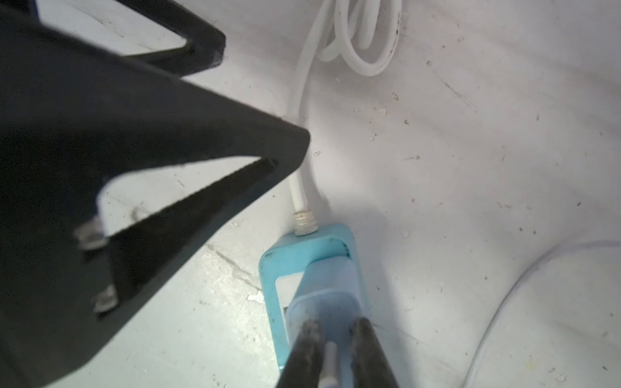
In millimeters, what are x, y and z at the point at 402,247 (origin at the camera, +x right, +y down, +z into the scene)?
(54, 29, 163)

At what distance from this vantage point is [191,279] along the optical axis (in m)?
0.19

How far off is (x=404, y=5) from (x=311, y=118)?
82 mm

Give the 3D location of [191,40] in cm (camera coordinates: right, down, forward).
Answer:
(-5.2, -6.3, 12.6)

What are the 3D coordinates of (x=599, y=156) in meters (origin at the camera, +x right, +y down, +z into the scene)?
(0.160, -0.019, 0.142)

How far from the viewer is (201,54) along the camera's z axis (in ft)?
0.43

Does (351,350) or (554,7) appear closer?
(351,350)

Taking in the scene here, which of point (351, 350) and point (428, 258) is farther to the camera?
point (428, 258)

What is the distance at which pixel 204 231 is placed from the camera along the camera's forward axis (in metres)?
0.08

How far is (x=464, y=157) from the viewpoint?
15.5cm

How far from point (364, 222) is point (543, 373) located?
126 mm

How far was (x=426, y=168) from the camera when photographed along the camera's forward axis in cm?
15.8

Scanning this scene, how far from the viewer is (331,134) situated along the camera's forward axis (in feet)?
0.55

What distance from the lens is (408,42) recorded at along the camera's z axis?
6.17 inches

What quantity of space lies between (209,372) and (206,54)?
17.4 cm

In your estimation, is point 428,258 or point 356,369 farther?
point 428,258

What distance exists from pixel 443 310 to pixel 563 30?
0.16 m

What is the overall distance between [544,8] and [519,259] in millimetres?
133

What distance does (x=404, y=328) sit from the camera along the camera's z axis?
6.52 inches

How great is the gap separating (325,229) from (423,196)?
0.06 metres

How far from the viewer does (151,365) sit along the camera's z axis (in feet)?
0.64
